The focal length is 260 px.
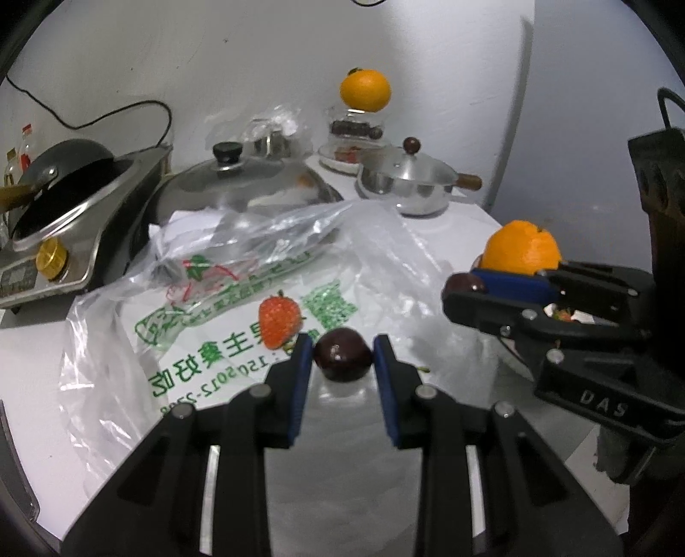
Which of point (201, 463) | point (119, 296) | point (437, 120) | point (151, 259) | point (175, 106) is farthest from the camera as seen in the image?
point (437, 120)

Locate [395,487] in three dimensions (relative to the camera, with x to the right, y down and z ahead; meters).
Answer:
(0.035, 0.135, 0.126)

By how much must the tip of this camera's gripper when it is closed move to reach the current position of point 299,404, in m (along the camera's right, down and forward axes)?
(-0.014, 0.010, -0.047)

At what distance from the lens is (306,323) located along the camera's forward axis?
22.6 cm

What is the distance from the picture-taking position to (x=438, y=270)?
0.199m

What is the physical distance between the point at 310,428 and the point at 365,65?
67.5cm

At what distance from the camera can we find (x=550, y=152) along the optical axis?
1.227 ft

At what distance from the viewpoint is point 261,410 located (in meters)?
0.072

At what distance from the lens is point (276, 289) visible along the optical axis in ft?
0.803

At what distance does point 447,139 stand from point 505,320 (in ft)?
2.390

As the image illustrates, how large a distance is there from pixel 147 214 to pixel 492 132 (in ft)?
3.029

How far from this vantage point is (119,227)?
23.9 centimetres

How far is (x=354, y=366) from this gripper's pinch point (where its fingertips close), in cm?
2.0

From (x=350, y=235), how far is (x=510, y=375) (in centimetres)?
20.0

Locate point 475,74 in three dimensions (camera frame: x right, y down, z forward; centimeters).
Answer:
(38.5, -58.1, 51.0)

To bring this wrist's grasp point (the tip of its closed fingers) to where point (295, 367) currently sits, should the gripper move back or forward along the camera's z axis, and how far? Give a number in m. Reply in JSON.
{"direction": "back", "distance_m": 0.036}

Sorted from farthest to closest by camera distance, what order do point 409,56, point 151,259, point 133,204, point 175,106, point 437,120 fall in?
point 437,120, point 409,56, point 175,106, point 133,204, point 151,259

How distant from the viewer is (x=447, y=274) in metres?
0.197

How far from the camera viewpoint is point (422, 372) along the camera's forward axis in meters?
0.196

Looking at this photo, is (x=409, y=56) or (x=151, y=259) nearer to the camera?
(x=151, y=259)

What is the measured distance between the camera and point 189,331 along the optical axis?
0.667 ft

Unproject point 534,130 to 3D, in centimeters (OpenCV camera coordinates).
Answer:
(42.4, -32.3, 39.0)

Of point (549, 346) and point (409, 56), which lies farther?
point (409, 56)

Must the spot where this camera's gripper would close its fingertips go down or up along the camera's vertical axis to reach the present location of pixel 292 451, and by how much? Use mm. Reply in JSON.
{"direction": "down", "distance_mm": 79}

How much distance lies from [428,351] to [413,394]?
138mm

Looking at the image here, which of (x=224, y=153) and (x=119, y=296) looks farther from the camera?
(x=224, y=153)

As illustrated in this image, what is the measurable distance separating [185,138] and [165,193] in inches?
12.12
